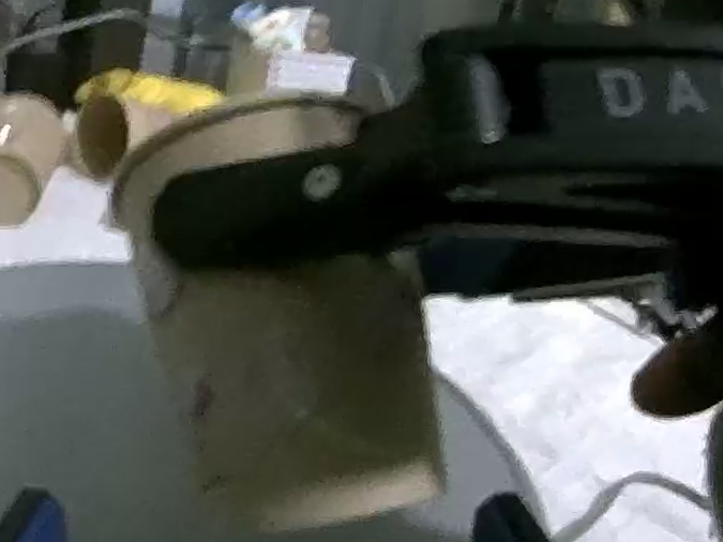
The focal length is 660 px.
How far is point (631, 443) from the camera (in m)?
0.30
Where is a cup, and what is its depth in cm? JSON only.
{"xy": [300, 378], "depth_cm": 11.8}
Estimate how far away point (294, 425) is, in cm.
11.7
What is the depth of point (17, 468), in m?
0.21
